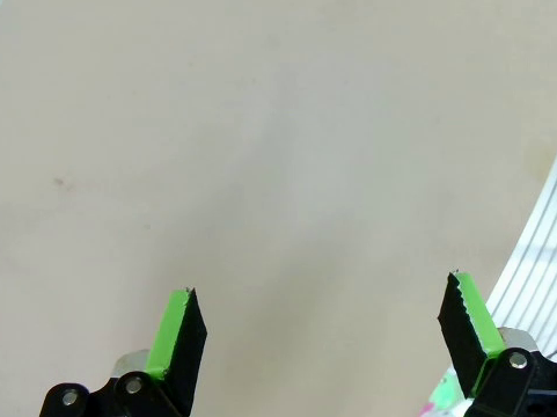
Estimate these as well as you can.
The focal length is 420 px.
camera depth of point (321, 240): 38.5 cm
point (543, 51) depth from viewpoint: 40.8 cm
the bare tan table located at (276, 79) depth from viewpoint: 37.3 cm
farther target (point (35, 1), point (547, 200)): point (547, 200)
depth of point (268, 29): 37.0 cm
